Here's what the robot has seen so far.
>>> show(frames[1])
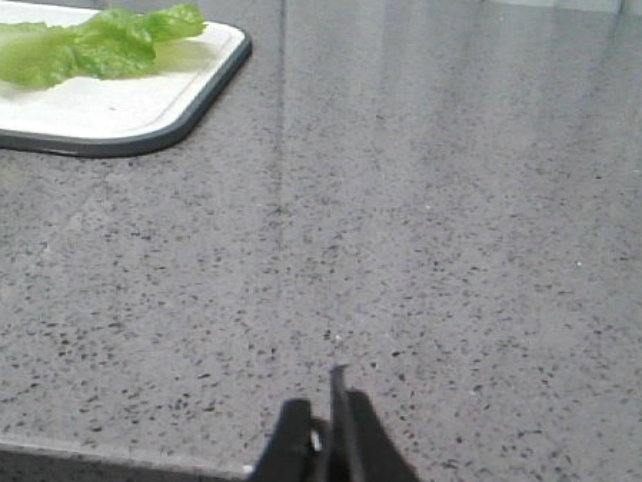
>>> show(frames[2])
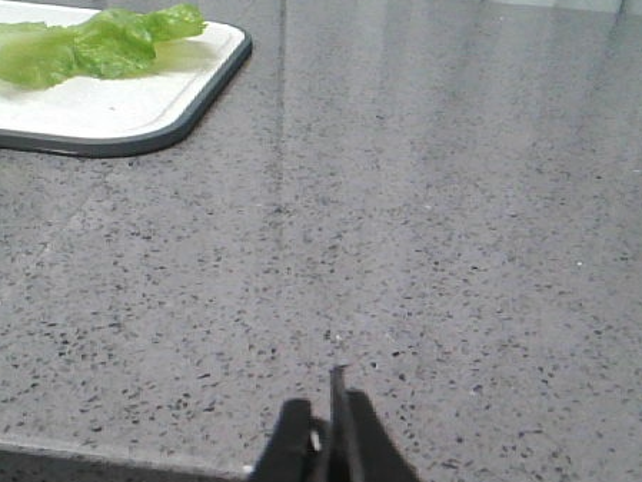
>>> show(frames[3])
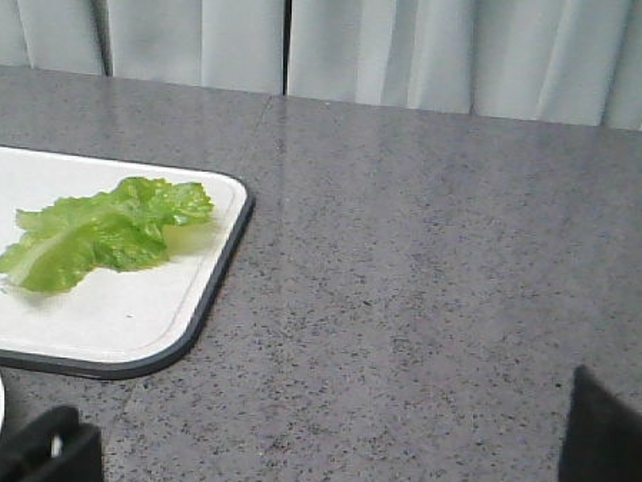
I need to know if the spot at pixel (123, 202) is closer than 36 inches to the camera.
Yes.

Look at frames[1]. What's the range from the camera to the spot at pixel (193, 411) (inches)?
7.9 inches.

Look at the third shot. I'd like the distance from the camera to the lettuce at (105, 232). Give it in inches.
18.8 inches.

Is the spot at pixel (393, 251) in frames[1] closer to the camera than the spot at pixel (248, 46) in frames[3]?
Yes.

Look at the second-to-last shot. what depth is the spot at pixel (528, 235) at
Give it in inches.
12.0 inches.

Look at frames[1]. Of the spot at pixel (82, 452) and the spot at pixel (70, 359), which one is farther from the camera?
The spot at pixel (70, 359).

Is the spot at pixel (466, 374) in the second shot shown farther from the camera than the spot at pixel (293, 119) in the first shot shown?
No.

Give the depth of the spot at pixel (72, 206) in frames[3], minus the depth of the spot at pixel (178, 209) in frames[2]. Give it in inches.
8.2 inches.

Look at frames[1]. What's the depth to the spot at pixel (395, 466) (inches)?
3.5 inches.

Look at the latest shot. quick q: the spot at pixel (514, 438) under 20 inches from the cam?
Yes.

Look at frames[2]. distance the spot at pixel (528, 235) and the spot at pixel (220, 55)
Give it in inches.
10.4 inches.

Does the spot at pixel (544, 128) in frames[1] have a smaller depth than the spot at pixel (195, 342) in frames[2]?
No.

